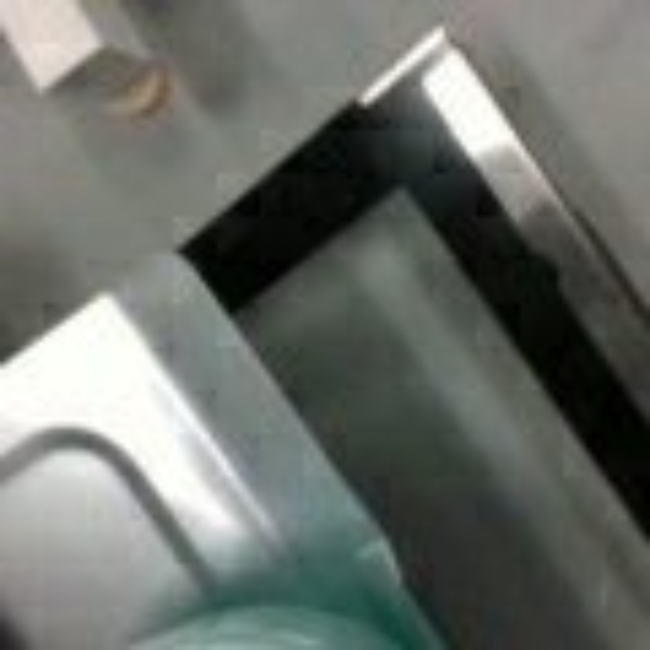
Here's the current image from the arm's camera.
Which is closer to the camera if you compare the point at column 446, row 582 and the point at column 360, row 576?
Answer:
The point at column 360, row 576
The point at column 165, row 143 — depth? Report lengths in centimeters.
Answer:
27 cm
Nearer to camera: the point at column 121, row 484, or the point at column 203, row 181?
Answer:
The point at column 121, row 484
What's the depth of the point at column 295, row 246 in this frame? Report lengths in centimeters.
Answer:
22 cm
Is the point at column 387, row 176 out past 10 cm from the camera? Answer yes or no.
Answer:
Yes
If I drew a straight line from the point at column 165, row 143 to the point at column 387, row 176, how long would it be? Report lengths in centimeters.
Answer:
10 cm
